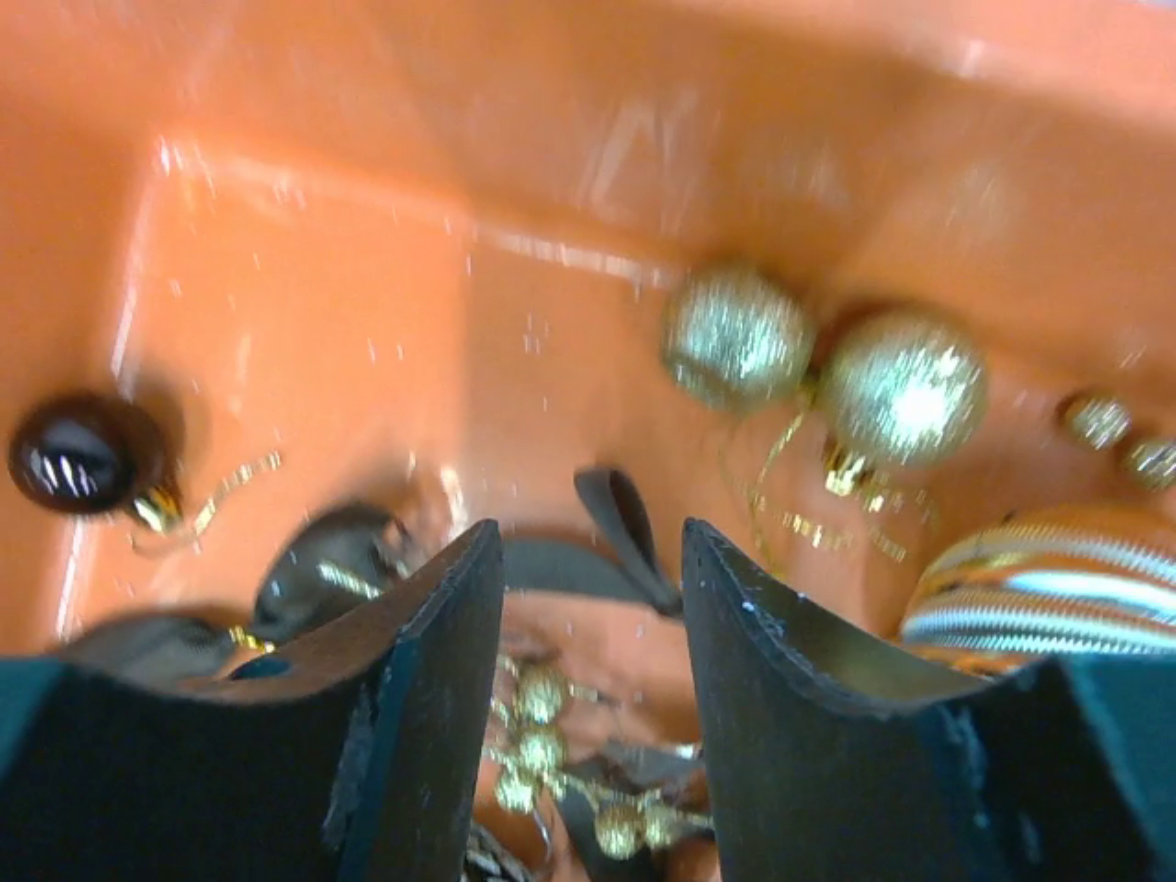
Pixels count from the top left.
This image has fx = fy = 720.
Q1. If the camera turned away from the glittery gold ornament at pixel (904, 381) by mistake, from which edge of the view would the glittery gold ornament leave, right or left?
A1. right

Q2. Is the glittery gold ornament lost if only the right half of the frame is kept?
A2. no

